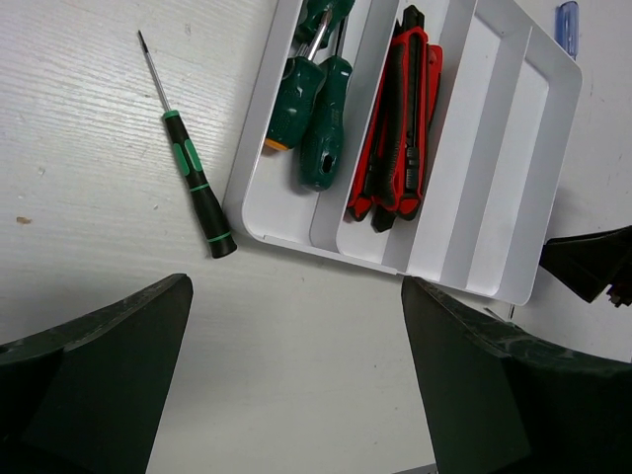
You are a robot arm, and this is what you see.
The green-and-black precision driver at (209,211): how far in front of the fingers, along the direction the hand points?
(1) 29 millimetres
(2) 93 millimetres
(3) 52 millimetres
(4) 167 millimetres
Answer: (2)
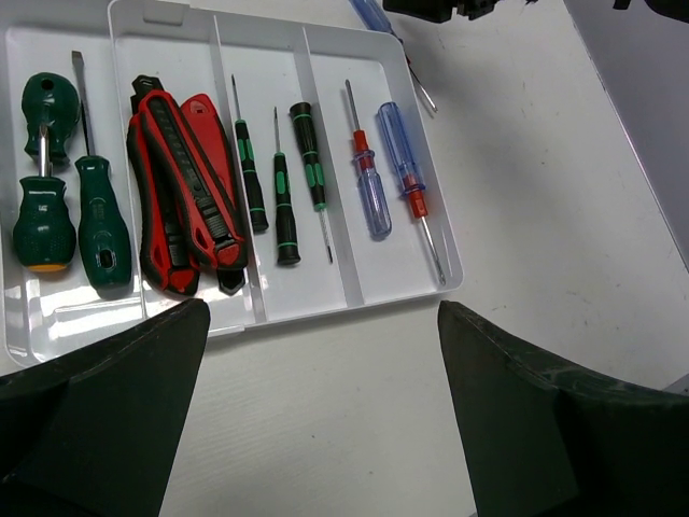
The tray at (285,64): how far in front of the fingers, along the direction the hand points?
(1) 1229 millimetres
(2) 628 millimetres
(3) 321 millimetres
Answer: (3)
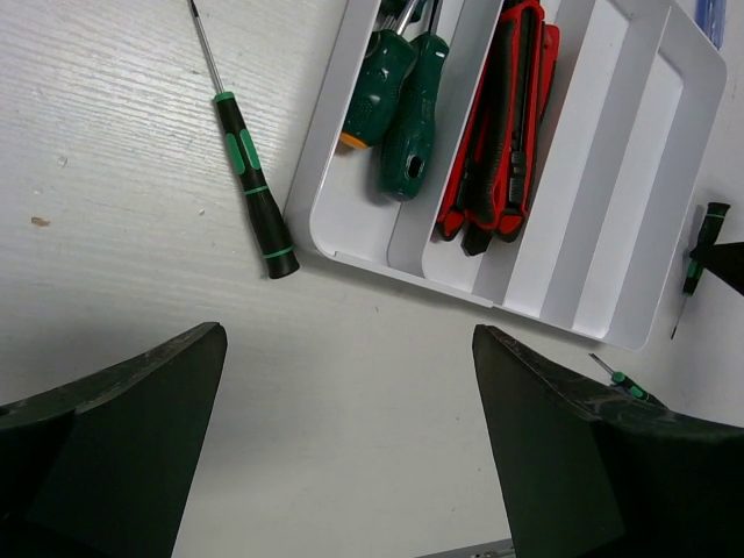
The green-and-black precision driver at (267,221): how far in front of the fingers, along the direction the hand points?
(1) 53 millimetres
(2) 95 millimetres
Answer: (2)
